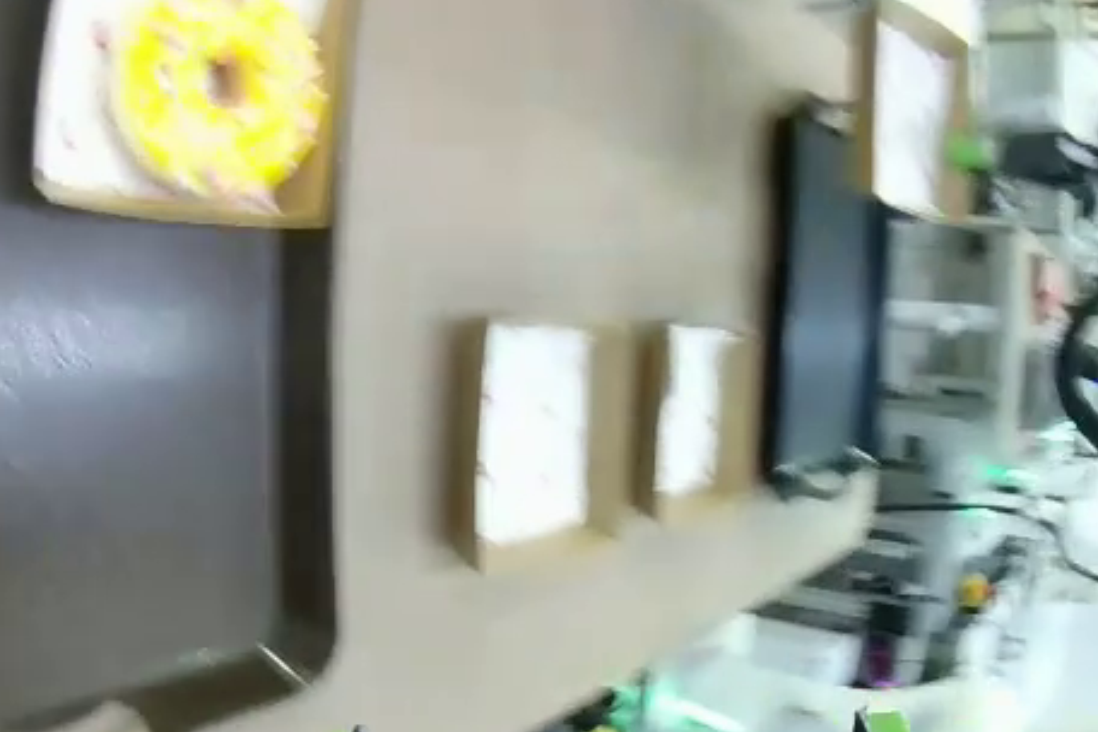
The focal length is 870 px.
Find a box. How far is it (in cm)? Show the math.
Position in the image: (535, 417)
Endpoints: (536, 565), (542, 324)
Size in pixels = √((542 - 536)² + (565 - 324)²) = 241 px
Real size ≈ 15.1 cm
Depth = focal length · real size / size in pixels = 870 · 15.1 / 241 = 54.5 cm
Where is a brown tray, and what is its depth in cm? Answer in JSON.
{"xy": [80, 400], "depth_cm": 30.3}
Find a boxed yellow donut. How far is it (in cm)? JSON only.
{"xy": [193, 95], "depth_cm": 28.7}
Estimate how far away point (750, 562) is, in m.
0.810
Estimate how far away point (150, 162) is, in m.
0.286
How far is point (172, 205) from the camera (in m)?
0.297
